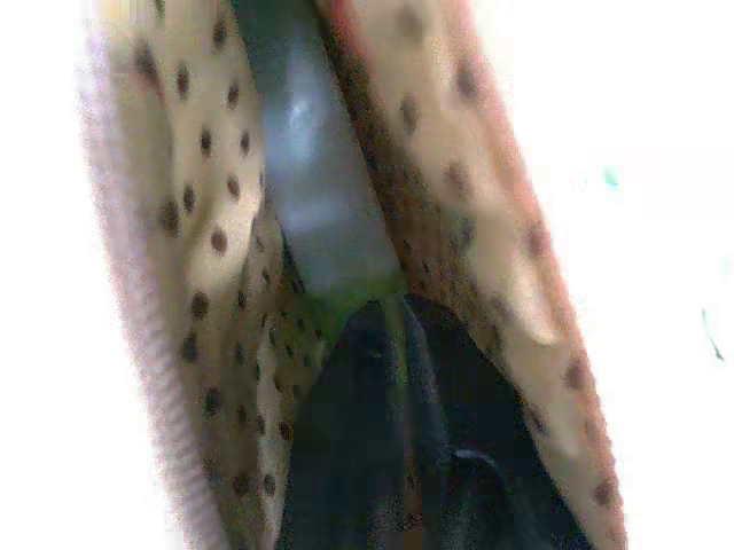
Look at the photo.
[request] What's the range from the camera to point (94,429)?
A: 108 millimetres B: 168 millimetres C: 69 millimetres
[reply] C
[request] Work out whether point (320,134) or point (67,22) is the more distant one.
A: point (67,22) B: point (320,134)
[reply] B
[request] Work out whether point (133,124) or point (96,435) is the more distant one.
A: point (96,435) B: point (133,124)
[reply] A
